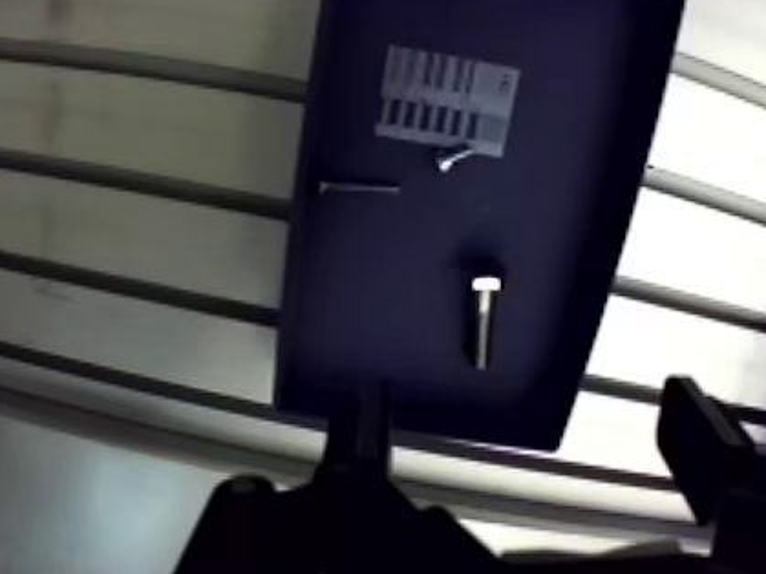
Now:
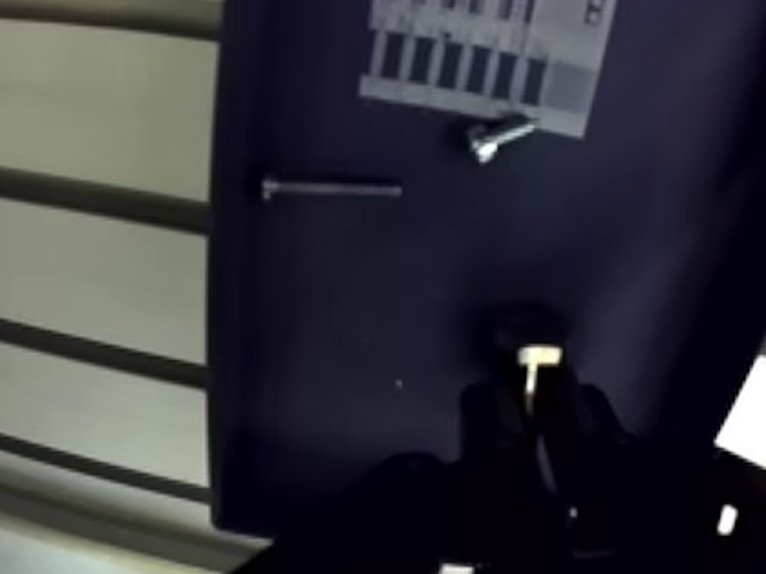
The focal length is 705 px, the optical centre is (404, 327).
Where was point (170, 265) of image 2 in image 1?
[254, 239]
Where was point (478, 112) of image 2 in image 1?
[440, 143]
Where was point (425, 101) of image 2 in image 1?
[411, 137]
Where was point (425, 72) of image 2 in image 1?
[411, 121]
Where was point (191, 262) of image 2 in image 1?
[270, 237]
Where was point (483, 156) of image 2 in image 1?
[443, 168]
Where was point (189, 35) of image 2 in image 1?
[274, 97]
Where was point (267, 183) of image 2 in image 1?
[322, 183]
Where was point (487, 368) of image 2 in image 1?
[451, 303]
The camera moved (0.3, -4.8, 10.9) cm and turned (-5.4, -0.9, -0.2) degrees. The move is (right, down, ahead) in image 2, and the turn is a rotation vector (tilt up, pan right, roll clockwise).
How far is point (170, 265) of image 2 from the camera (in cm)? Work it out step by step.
In image 1: (254, 239)
Lens distortion: too large to triangulate
Depth ≈ 17.7 cm
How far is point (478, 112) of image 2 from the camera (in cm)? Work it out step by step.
In image 1: (440, 143)
Lens distortion: too large to triangulate
Depth ≈ 14.7 cm
